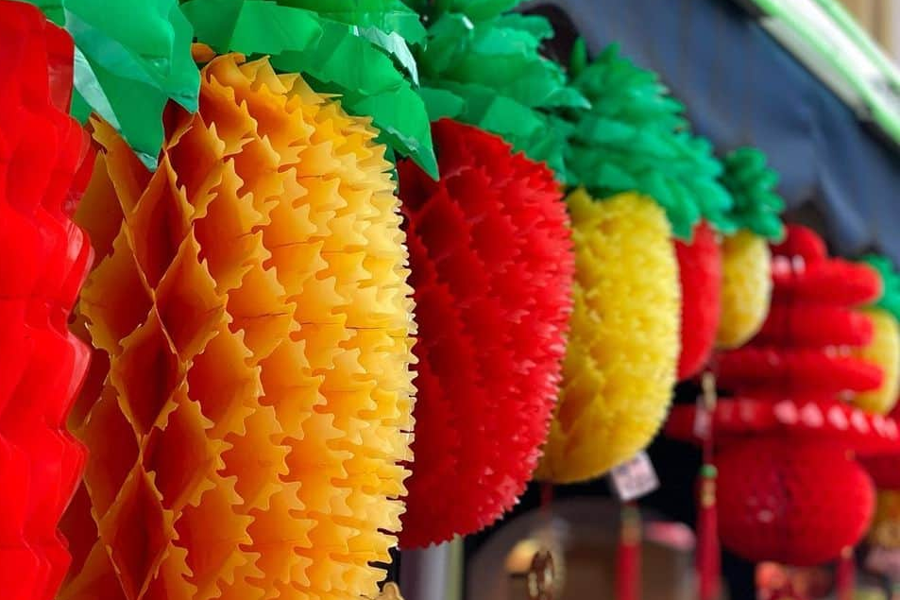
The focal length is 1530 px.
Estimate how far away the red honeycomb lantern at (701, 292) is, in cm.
160.3
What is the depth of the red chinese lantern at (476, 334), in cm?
107.0
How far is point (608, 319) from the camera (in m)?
1.341
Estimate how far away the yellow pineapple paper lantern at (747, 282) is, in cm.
177.6
